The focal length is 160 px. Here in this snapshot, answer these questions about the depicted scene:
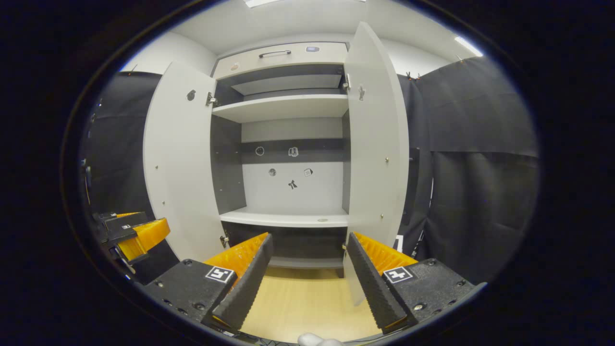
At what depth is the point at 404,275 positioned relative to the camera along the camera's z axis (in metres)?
0.055

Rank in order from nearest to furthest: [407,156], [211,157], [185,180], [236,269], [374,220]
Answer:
[236,269]
[407,156]
[374,220]
[185,180]
[211,157]

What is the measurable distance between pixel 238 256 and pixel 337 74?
19.78 inches

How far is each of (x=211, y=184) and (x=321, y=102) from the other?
0.386 m

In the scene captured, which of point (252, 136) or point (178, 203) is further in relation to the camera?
point (252, 136)

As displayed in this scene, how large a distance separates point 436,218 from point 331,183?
527mm

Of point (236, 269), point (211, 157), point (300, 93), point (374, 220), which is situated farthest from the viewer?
point (300, 93)

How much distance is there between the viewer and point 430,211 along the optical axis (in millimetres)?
525

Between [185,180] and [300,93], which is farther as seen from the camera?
[300,93]

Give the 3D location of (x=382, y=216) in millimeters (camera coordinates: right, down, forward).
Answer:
(86, 52, 158)

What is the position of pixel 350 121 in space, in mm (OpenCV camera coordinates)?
(92, -137, 309)

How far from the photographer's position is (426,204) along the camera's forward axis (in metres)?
0.532

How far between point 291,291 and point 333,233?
0.287 meters

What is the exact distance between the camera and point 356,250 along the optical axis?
4.44 inches

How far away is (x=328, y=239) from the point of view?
1.687 feet

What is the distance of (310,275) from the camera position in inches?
17.99

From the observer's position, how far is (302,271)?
48.1 centimetres

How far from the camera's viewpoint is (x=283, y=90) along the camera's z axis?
493 mm

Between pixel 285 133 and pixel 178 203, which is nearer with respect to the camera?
pixel 178 203

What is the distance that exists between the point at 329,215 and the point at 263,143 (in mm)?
382

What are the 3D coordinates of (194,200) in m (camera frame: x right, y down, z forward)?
(-0.268, 0.063, 0.283)

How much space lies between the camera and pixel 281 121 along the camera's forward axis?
537 millimetres

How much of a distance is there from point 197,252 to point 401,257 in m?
0.408
